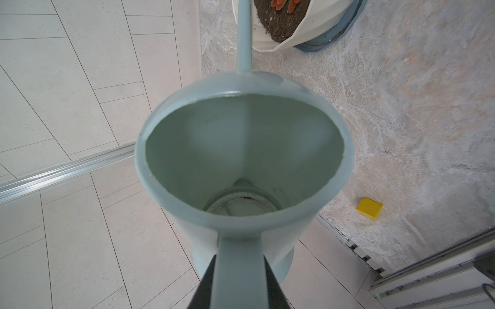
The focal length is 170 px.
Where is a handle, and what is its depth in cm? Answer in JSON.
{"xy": [239, 290], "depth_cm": 4.8}
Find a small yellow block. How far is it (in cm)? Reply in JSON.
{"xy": [368, 207], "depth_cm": 30.7}
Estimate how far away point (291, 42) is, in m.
0.208
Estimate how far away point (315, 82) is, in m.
0.319
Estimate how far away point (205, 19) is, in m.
0.479
